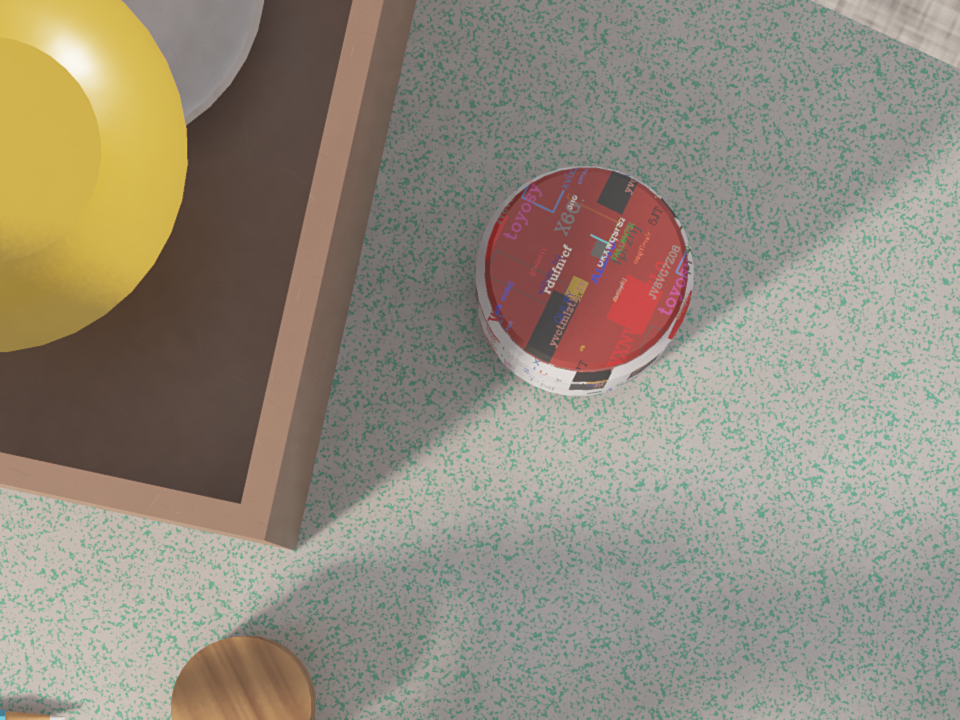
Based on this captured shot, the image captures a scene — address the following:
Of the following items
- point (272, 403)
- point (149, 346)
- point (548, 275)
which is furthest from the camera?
point (149, 346)

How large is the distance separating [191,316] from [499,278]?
0.154 m

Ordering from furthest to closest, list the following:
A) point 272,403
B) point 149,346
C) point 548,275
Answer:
point 149,346 → point 548,275 → point 272,403

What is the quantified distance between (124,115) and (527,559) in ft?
0.832

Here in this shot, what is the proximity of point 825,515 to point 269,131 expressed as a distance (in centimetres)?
27.5

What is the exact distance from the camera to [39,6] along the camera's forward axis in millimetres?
1033

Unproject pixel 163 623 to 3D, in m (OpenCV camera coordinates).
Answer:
(-0.128, 0.106, 1.152)

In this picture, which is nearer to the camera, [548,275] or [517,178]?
[548,275]

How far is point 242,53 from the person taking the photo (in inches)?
44.58

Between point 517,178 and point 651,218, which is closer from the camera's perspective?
point 651,218

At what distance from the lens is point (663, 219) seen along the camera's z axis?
3.516ft

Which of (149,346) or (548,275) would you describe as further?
(149,346)

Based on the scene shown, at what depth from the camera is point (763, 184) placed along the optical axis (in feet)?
3.833

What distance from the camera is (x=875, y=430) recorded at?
3.804 ft

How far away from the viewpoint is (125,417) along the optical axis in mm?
1157

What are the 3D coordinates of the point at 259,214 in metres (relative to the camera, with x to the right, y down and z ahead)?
(-0.090, -0.059, 1.164)

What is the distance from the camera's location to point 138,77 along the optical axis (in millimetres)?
1034

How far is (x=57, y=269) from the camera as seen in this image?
104.3 centimetres

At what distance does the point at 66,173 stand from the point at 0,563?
0.191 m

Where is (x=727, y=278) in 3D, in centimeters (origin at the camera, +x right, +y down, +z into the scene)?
(10.1, -3.3, 116.5)

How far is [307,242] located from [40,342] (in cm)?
11.5

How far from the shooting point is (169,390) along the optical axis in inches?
45.58

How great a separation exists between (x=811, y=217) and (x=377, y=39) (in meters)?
0.237
